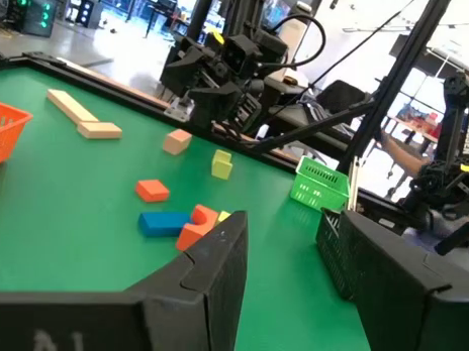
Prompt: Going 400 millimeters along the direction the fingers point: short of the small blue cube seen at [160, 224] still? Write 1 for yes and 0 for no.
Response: 0

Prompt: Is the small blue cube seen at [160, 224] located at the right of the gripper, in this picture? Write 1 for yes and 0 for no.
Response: 0

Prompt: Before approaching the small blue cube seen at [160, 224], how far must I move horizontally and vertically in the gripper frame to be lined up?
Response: 125 millimeters left, 124 millimeters down

